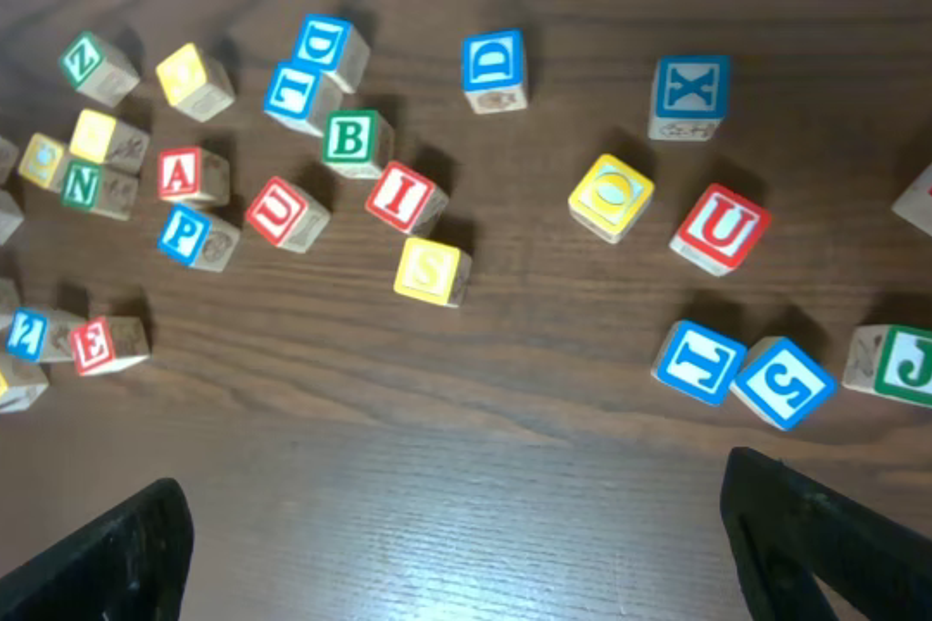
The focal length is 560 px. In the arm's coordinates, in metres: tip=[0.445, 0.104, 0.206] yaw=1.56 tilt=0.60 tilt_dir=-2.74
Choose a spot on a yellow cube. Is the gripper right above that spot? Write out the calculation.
Yellow cube: at (610, 199)
Where the gripper would land: (546, 419)
Offset right in the image ≈ 0.035 m
Offset up in the image ≈ 0.106 m
Image right, in the arm's axes = (cos(yaw), sin(yaw)) = (cos(1.56), sin(1.56)) = (0.011, 1.000)
Image up, in the arm's axes = (-sin(yaw), cos(yaw)) = (-1.000, 0.011)
Move = offset right * image right + offset up * image up = 0.035 * (0.011, 1.000) + 0.106 * (-1.000, 0.011) = (-0.106, 0.036) m
Target = tip + move = (0.445, 0.104) + (-0.106, 0.036) = (0.339, 0.140) m
Distance to move = sqrt((-0.106)^2 + 0.036^2) = 0.112 m
Lined up (within 0.02 m)? 0.112 >= 0.02, so no
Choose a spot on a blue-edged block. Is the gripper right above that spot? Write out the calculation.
Blue-edged block: at (782, 387)
Where the gripper would land: (546, 419)
Offset right in the image ≈ 0.105 m
Offset up in the image ≈ 0.018 m
Image right, in the arm's axes = (cos(yaw), sin(yaw)) = (cos(1.56), sin(1.56)) = (0.011, 1.000)
Image up, in the arm's axes = (-sin(yaw), cos(yaw)) = (-1.000, 0.011)
Move = offset right * image right + offset up * image up = 0.105 * (0.011, 1.000) + 0.018 * (-1.000, 0.011) = (-0.017, 0.105) m
Target = tip + move = (0.445, 0.104) + (-0.017, 0.105) = (0.428, 0.209) m
Distance to move = sqrt((-0.017)^2 + 0.105^2) = 0.106 m
Lined up (within 0.02 m)? 0.106 >= 0.02, so no
